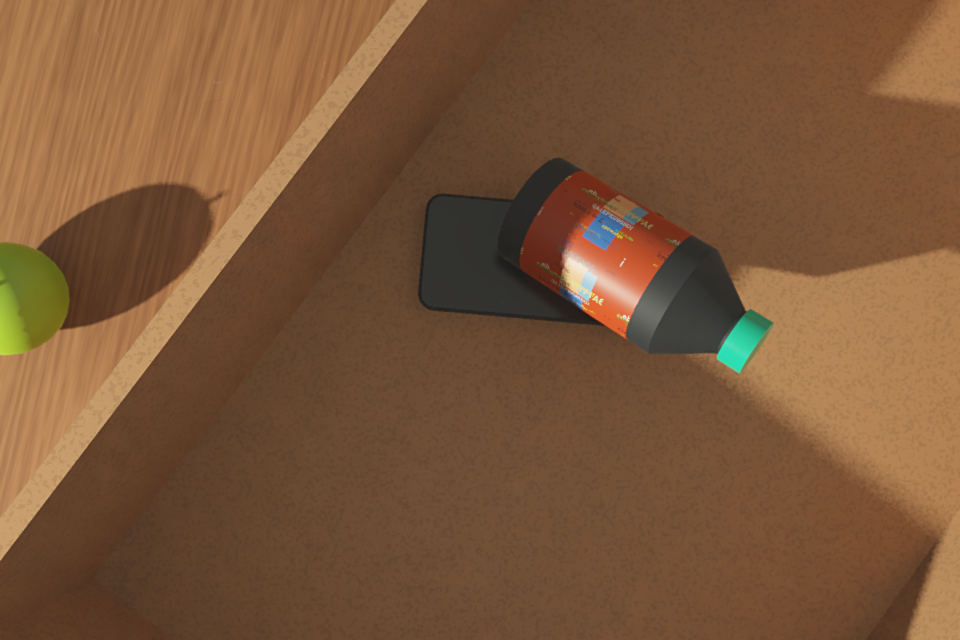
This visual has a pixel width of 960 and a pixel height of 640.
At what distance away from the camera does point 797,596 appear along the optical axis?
1.676 ft

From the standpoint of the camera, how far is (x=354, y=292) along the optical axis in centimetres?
51.9

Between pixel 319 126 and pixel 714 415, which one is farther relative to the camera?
pixel 714 415

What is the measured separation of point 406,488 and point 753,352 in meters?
0.211

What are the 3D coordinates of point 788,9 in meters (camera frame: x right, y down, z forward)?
(0.184, -0.185, 0.526)

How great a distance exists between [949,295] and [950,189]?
63 mm

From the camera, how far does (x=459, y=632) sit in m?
0.510

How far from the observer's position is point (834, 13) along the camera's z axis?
0.526 meters

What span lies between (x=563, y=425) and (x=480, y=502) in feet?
0.216

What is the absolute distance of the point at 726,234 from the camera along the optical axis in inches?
20.48

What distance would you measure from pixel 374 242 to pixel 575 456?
172 mm

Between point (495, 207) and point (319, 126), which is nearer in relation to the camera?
point (319, 126)

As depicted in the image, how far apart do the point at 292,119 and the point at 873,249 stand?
0.353 m

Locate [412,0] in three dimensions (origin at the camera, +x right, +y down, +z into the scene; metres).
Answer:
(-0.027, -0.129, 0.357)

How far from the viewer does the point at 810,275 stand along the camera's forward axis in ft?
1.703

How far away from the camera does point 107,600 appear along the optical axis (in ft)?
1.639

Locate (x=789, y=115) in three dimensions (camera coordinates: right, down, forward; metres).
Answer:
(0.184, -0.121, 0.523)

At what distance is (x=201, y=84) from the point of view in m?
0.527

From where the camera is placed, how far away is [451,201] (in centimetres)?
51.3

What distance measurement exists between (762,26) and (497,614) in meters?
0.381
